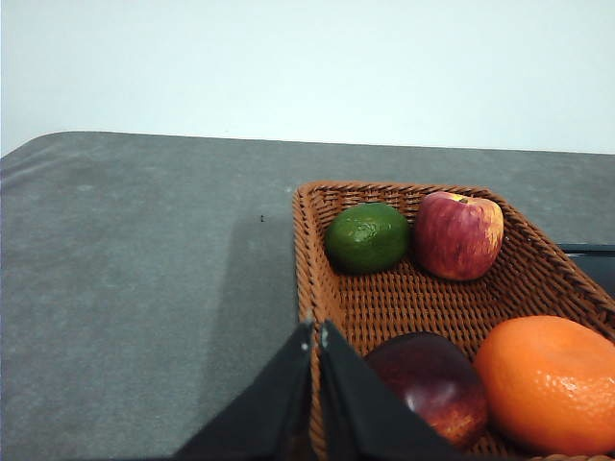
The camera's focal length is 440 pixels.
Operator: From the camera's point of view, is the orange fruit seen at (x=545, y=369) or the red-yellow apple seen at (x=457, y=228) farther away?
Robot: the red-yellow apple
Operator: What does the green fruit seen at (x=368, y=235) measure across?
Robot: 0.07m
